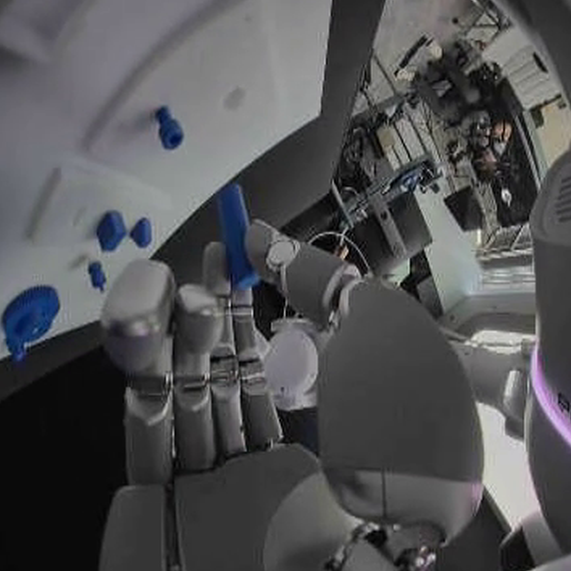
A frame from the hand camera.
In this image, the depth of point <462, 220> is roughly 2305 mm.
In this image, the depth of the pair close together @ <112, 231> is roughly 137 mm.
In this image, the depth of point <133, 183> is roughly 139 mm.
